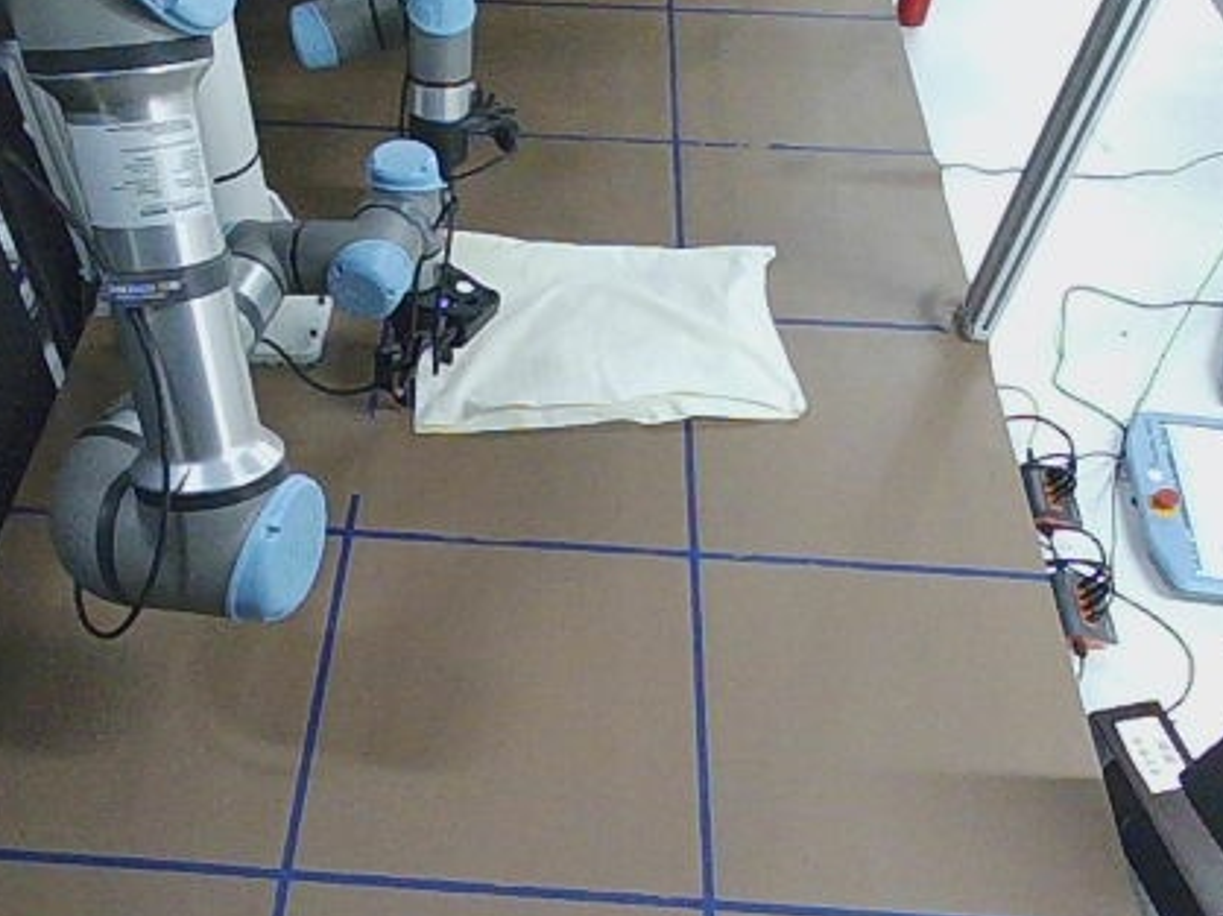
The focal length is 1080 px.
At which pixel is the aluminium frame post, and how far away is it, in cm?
(1107, 62), 111.5 cm
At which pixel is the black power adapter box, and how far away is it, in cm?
(1183, 873), 106.7 cm
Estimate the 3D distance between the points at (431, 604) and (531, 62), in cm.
110.1
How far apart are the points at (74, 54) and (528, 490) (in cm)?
74.5
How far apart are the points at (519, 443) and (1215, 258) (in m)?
1.173
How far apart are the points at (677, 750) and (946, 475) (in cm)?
51.2
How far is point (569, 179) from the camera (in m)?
1.637
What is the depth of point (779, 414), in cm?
135.8
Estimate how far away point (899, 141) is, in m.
1.702
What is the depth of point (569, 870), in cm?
102.2
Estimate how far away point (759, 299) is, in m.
1.463
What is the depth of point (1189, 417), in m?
1.478
